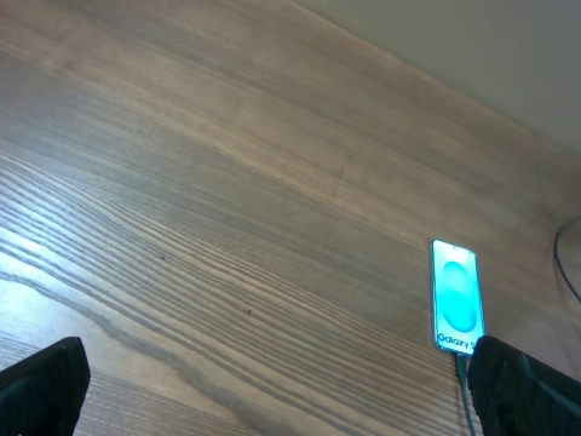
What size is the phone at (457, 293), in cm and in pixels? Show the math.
Actual size ~ 13.9 cm
Opposite edges: (455, 246), (460, 353)
Size in pixels = sqrt((460 - 455)**2 + (353 - 246)**2) = 107 px
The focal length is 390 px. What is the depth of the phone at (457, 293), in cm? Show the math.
Distance from the camera = focal length * actual size / size in pixels = 390 * 13.9 / 107 = 50.7 cm
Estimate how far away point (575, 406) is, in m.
0.063
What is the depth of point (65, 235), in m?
0.377
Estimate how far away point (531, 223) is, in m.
0.618
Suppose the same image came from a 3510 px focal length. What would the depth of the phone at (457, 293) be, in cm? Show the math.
Distance from the camera = focal length * actual size / size in pixels = 3510 * 13.9 / 107 = 456.0 cm
